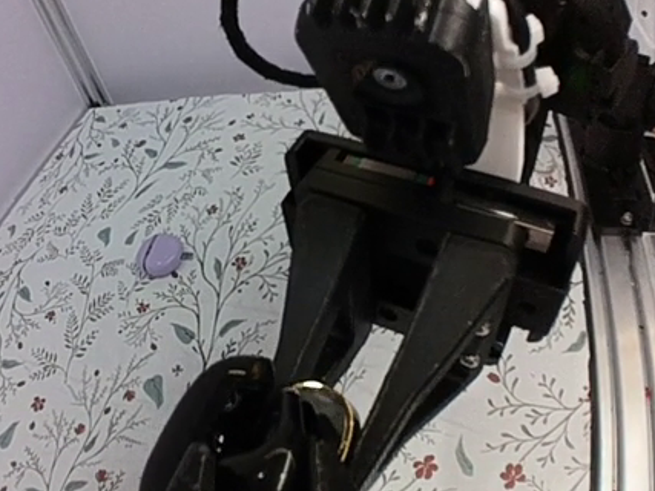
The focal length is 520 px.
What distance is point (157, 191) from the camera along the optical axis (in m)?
0.607

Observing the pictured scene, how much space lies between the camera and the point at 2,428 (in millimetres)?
414

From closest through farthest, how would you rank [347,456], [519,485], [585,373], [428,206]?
[347,456] → [428,206] → [519,485] → [585,373]

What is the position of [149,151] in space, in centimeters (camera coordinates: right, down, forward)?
(-23.9, -12.6, 66.8)

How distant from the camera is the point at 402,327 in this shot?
19.3 cm

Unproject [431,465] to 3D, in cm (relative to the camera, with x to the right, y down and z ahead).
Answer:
(7.7, 15.7, 35.1)

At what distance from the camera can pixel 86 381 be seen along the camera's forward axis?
0.441 meters

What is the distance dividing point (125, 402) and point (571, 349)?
376 millimetres

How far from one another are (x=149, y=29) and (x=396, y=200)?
721 millimetres

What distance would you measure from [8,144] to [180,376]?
1.598ft

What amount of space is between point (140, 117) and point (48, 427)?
48.7 cm

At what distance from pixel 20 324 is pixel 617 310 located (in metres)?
0.586

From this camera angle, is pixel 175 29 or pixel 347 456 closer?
pixel 347 456

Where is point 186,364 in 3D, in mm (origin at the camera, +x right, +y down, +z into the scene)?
(-121, 106, 440)

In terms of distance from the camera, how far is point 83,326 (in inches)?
19.10

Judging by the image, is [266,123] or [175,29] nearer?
[266,123]

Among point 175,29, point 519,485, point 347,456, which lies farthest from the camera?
point 175,29

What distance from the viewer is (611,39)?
227mm

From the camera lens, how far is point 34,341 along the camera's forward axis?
481 millimetres

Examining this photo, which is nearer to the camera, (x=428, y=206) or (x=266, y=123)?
(x=428, y=206)

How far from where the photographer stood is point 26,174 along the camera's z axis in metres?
0.696

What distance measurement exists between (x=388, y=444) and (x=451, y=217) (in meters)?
0.063

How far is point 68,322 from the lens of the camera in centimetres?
49.0
